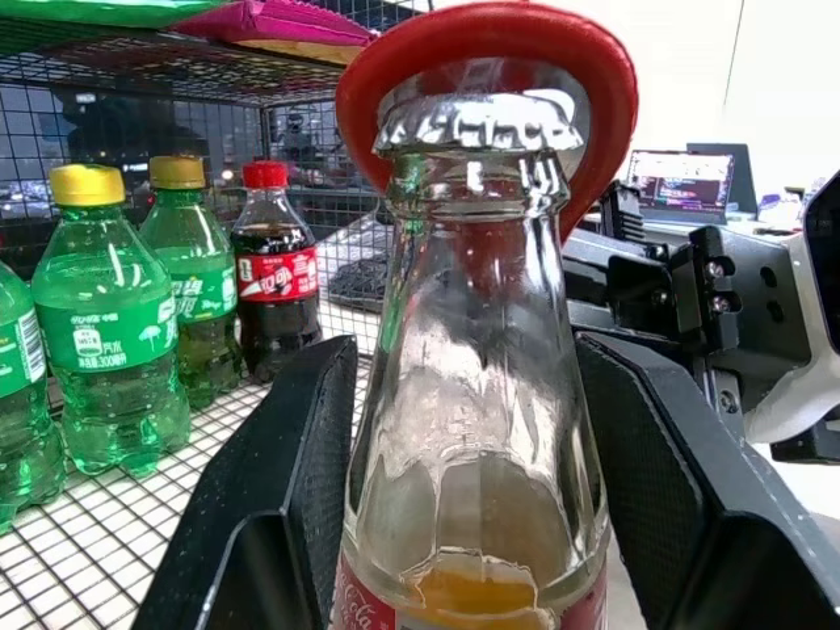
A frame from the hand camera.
Query: A rangefinder aimed at the bottle seen at (100, 285) accidentally measured the metal crown cap seen at (508, 124) instead. Is the resulting reading for the bottle seen at (100, 285) too low or too high?
A. too high
B. too low
Result: B
Query: True or false: the metal crown cap seen at (508, 124) is not larger than the bottle seen at (100, 285) in real life?
A. true
B. false
Result: A
Query: If the metal crown cap seen at (508, 124) were nudged slightly to the left from the camera's view, would the metal crown cap seen at (508, 124) and the bottle seen at (100, 285) end up closer together or further apart?
A. closer together
B. further apart
Result: A
Query: If the items were listed from top to bottom as they appear in the image, would the bottle seen at (100, 285) come before the metal crown cap seen at (508, 124)?
A. yes
B. no
Result: B
Query: If a crop box centered on the metal crown cap seen at (508, 124) were slid until it was centered on the bottle seen at (100, 285), would it slide left or right?
A. left
B. right
Result: A
Query: Scanning the photo from top to bottom, which of the metal crown cap seen at (508, 124) or the bottle seen at (100, 285) would you reach first?
A. the metal crown cap
B. the bottle
Result: A
